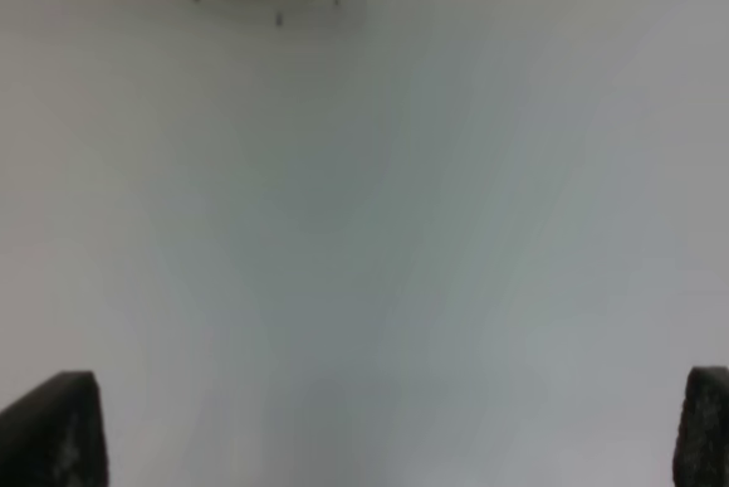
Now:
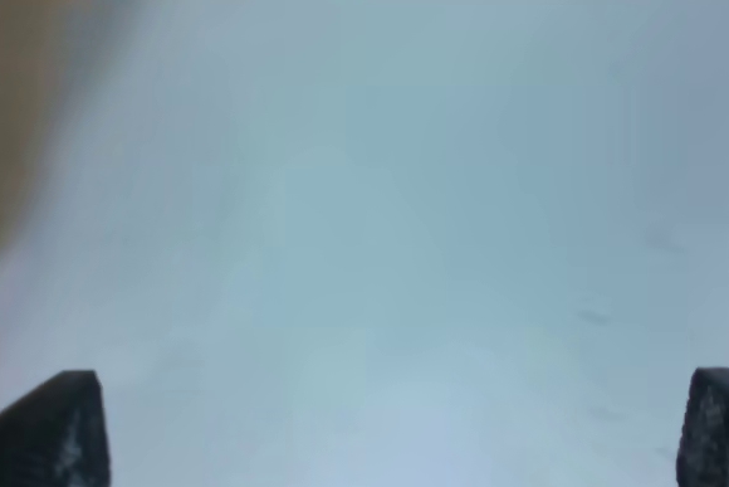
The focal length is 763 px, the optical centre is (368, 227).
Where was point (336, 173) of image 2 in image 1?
out of view
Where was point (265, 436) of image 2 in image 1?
out of view
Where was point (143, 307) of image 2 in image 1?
out of view
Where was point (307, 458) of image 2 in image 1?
out of view
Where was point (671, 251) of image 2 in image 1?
out of view
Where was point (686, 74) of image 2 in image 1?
out of view
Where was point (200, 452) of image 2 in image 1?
out of view
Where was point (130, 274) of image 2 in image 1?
out of view
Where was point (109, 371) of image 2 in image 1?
out of view
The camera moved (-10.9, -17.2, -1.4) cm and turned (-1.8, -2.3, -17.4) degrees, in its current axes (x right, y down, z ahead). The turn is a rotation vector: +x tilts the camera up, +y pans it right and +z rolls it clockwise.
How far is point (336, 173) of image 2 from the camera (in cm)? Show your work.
In image 1: out of view, so can't triangulate
Depth by eye ≈ 27.1 cm
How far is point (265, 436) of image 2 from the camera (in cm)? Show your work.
In image 1: out of view, so can't triangulate
Depth by eye ≈ 28.6 cm
